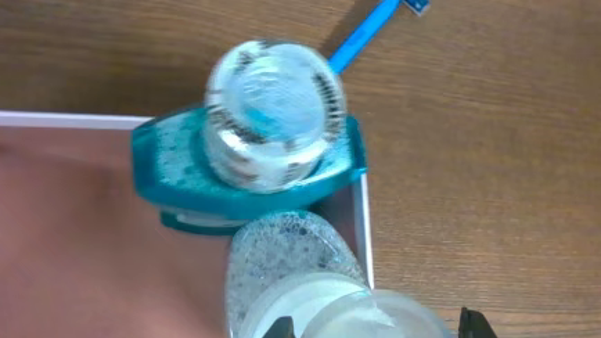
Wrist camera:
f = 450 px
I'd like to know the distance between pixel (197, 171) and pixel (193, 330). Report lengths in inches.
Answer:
5.8 inches
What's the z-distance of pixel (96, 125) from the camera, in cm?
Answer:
18.6 centimeters
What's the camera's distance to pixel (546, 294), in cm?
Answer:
30.3 centimeters
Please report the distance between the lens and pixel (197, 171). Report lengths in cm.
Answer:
13.6 centimeters
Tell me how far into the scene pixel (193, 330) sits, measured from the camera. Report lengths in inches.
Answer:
9.9 inches
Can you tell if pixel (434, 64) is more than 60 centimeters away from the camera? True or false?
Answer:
false
